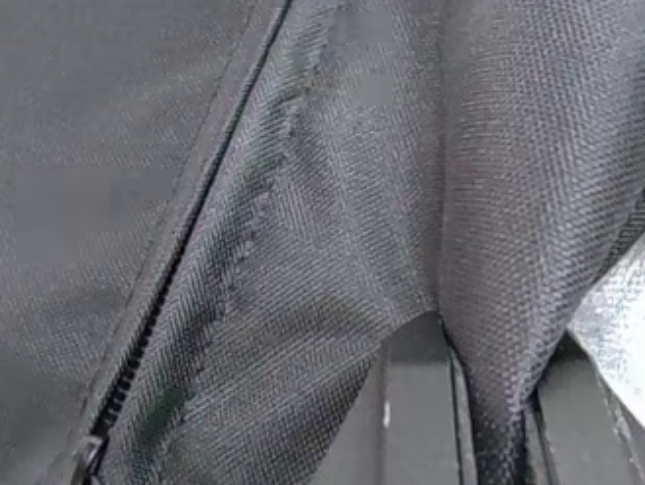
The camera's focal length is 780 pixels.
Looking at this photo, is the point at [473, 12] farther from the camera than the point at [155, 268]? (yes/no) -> no
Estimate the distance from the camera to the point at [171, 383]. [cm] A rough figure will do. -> 11 cm
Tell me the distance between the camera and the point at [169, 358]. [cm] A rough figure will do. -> 11 cm
